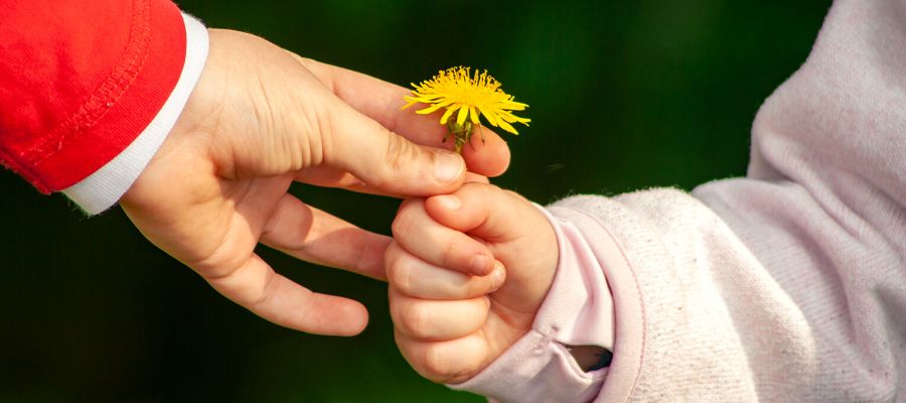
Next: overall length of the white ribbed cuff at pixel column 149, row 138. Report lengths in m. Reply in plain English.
0.065m end to end.
